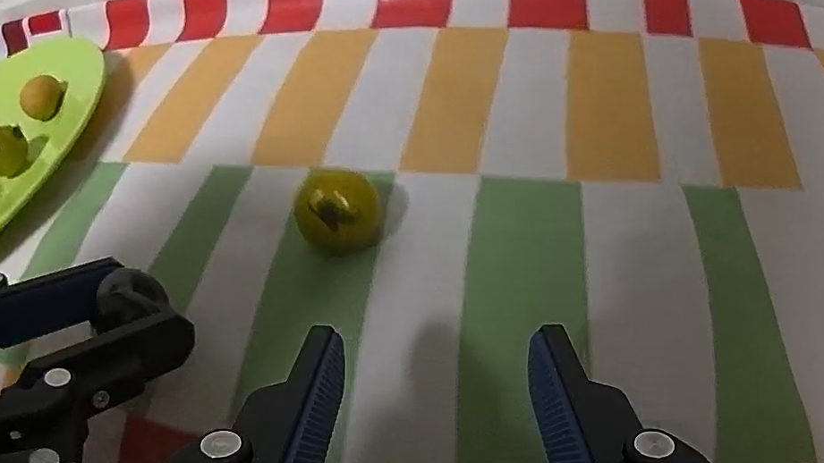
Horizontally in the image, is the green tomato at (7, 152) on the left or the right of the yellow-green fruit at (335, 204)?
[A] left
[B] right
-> [A]
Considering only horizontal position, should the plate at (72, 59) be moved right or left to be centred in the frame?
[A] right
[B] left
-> [A]
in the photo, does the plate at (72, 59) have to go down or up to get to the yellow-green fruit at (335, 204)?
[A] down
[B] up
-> [A]
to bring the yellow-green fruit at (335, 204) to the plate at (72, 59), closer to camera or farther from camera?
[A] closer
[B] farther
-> [B]
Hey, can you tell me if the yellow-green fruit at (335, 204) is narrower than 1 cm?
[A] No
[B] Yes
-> [A]
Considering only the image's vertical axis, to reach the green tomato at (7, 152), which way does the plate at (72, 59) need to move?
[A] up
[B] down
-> [B]
